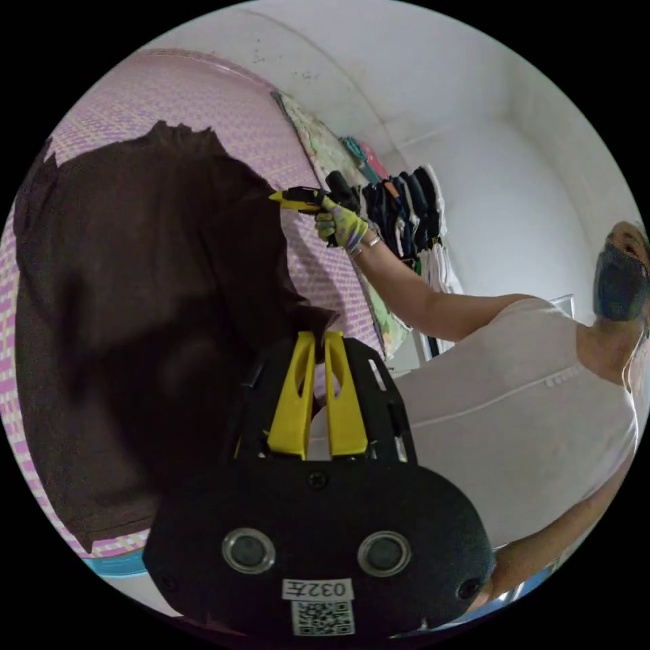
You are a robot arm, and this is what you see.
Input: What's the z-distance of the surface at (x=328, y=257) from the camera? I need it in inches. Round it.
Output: Maybe 27 in.
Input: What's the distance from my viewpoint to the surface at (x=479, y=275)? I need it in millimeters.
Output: Around 1627 mm.
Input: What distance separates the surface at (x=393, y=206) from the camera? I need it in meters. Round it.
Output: Its depth is about 0.83 m.
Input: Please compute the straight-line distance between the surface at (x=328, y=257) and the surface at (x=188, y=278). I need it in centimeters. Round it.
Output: About 53 cm.
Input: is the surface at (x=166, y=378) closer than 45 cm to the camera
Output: Yes
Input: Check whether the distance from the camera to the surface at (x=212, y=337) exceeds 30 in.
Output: No
